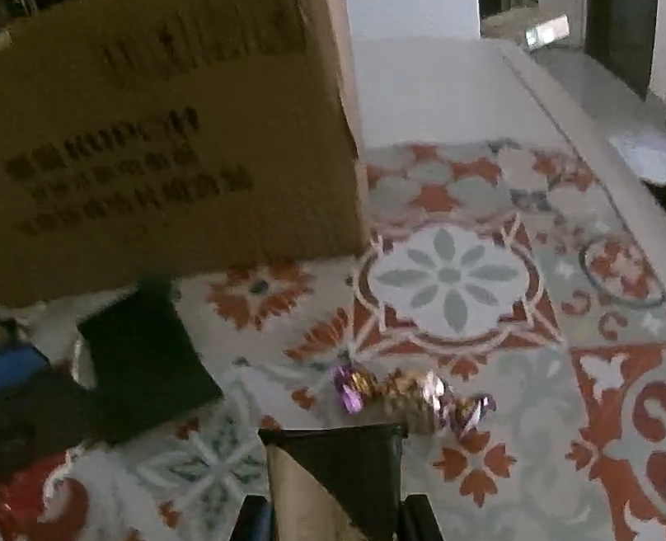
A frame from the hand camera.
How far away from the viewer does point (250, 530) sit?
9.1 cm
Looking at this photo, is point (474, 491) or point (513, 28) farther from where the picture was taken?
Point (513, 28)
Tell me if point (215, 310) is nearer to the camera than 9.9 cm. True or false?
False
